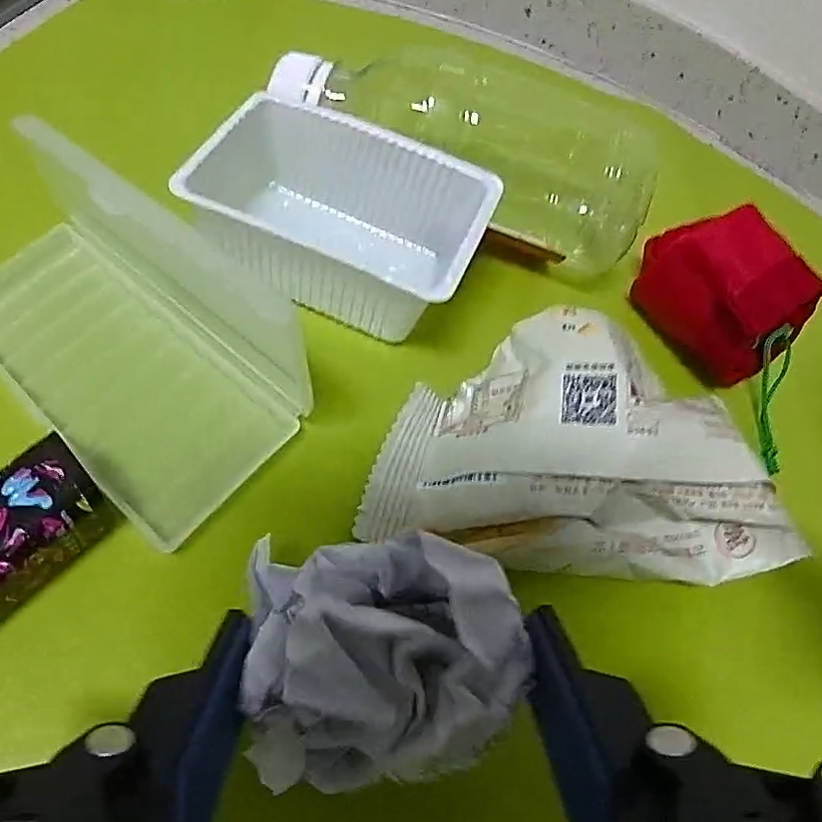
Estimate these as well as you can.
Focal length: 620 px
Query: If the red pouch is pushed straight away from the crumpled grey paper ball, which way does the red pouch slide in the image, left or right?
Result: right
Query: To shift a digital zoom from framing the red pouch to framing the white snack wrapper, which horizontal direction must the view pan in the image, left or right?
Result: left
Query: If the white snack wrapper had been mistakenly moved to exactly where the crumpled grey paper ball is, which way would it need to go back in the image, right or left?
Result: right
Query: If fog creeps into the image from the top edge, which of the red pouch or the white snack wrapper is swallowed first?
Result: the red pouch
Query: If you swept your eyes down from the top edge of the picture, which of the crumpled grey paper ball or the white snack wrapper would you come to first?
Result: the white snack wrapper
